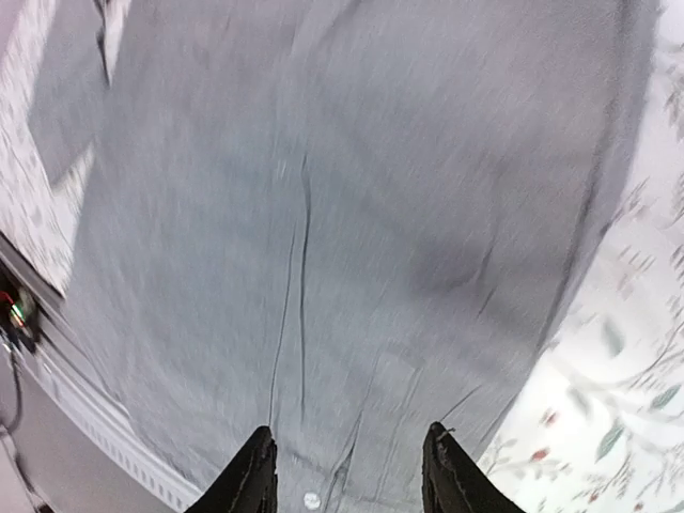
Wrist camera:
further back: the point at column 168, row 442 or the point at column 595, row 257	point at column 168, row 442
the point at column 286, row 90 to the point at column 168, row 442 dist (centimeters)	27.4
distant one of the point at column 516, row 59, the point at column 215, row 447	point at column 215, row 447
